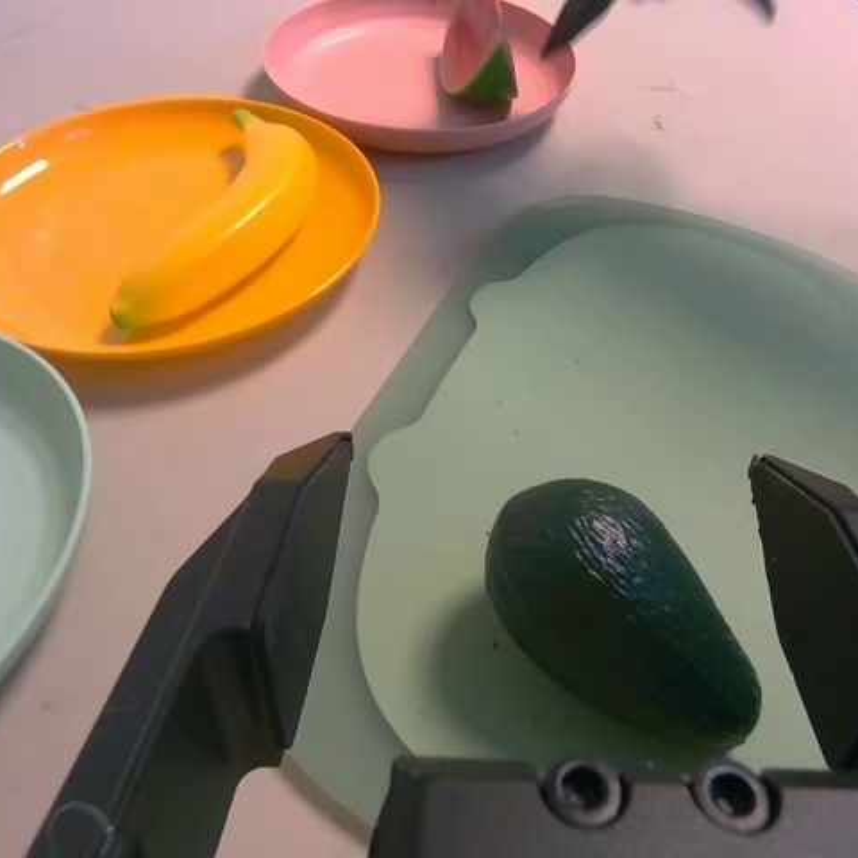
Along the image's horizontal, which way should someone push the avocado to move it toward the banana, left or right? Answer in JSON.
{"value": "left"}
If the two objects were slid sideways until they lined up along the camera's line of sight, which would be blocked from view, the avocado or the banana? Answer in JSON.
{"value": "the banana"}
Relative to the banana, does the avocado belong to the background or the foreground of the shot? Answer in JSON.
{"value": "the foreground"}
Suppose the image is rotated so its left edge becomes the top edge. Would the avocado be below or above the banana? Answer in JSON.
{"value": "below"}
